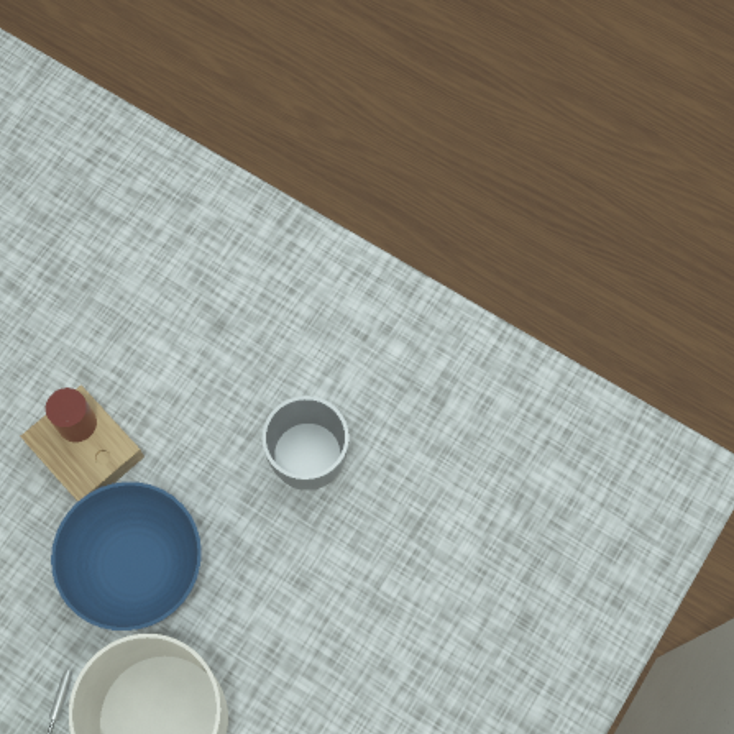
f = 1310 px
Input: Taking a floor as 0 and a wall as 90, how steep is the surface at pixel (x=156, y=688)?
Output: 0°
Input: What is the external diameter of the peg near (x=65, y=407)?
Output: 3.4 cm
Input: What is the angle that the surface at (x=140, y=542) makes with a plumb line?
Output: 89°
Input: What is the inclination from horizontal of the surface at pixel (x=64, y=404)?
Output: 0°
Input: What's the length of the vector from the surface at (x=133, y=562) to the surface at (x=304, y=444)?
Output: 17.6 cm
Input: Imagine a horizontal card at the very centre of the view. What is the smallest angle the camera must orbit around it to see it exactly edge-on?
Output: 71°
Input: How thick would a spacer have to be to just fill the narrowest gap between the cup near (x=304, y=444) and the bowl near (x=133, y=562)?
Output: 7.7 cm
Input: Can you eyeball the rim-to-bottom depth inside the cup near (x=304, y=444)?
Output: 5.6 cm
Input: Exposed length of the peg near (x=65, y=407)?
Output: 4.6 cm
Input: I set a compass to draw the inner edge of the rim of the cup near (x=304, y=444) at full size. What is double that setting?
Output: 6.5 cm
